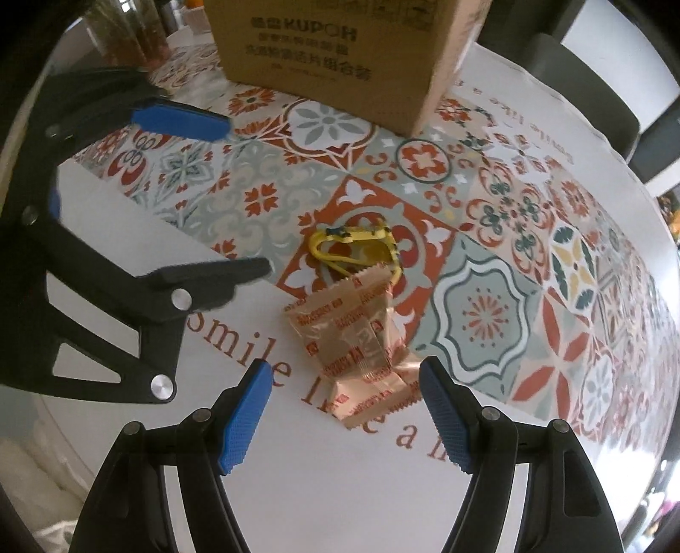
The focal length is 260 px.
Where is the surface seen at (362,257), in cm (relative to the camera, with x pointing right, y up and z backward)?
(1.5, 1.2, -17.3)

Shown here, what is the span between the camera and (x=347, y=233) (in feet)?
0.479

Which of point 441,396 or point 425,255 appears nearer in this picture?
point 441,396

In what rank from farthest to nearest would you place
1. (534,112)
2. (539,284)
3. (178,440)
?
(534,112), (539,284), (178,440)

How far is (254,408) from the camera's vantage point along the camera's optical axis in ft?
0.281

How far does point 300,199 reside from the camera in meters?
0.186

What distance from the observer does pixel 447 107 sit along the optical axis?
0.227 metres

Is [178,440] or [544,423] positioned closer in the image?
[178,440]

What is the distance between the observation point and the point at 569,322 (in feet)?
0.548

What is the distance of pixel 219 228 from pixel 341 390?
0.141 meters

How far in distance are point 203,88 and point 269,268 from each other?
0.298m

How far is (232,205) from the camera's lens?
7.22 inches

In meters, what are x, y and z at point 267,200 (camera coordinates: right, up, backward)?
(-0.054, 0.057, -0.185)

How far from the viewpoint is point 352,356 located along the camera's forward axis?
0.415ft

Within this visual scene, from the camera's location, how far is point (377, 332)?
12.7 centimetres

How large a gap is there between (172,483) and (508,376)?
0.893 ft

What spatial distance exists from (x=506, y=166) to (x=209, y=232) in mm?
275

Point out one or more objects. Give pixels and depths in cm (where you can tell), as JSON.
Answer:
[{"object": "small yellow plastic bag", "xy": [353, 246]}, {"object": "shiny gold-pink snack packet", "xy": [365, 335], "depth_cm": 12.9}]
